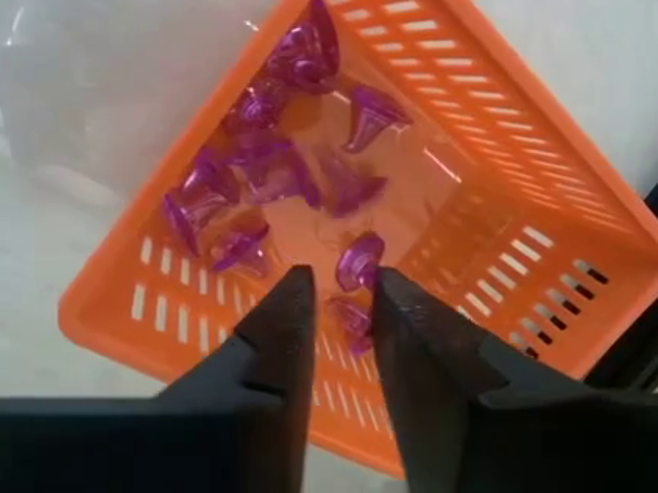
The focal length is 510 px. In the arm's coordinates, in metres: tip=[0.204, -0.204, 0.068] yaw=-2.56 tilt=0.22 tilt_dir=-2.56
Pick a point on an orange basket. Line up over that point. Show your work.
Orange basket: pixel (512, 220)
Going straight down, the gripper lands at: (289, 191)
Error right in the picture ~ 0.090 m
Error up in the picture ~ -0.018 m
Picture right, in the arm's axes = (cos(yaw), sin(yaw)) = (cos(-2.56), sin(-2.56)) = (-0.836, -0.549)
Picture up, in the arm's axes = (-sin(yaw), cos(yaw)) = (0.549, -0.836)
Move = error right * picture right + error up * picture up = 0.090 * (-0.836, -0.549) + (-0.018) * (0.549, -0.836) = (-0.085, -0.034) m
New position = tip + move = (0.204, -0.204) + (-0.085, -0.034) = (0.119, -0.238) m
Distance to move = sqrt((-0.085)**2 + (-0.034)**2) = 0.092 m
Lined up before the move (within 0.02 m)? 0.092 >= 0.02, so no
